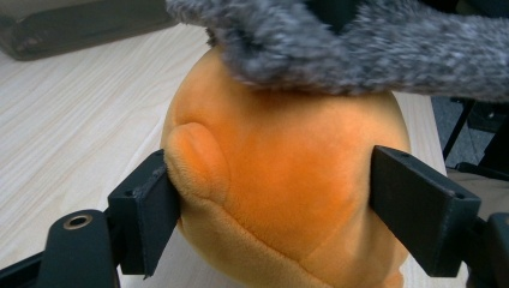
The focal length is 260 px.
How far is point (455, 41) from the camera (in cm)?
9.5
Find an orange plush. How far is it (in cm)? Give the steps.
Pixel: (268, 148)
Endpoints: (169, 165), (369, 170)
Apparent span = √((369 − 169)² + (170 − 165)²) = 200 px
Real span ≈ 6.2 cm
Distance from the camera = focal length × real span ÷ apparent span = 260 × 6.2 ÷ 200 = 8.1 cm
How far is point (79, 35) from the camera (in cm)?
29.3
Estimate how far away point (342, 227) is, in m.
0.076
